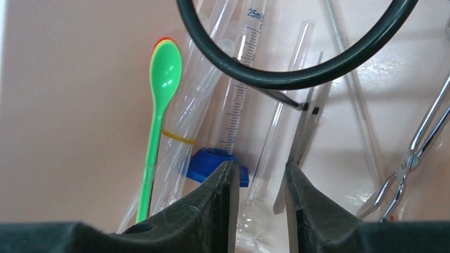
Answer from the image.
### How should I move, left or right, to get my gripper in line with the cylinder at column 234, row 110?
Should be left.

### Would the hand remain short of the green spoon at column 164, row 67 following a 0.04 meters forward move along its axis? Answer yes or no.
Yes.

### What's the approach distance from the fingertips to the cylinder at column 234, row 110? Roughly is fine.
8 centimeters from the fingertips.

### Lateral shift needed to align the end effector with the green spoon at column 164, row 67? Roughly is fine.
That's 5 centimeters to the left.

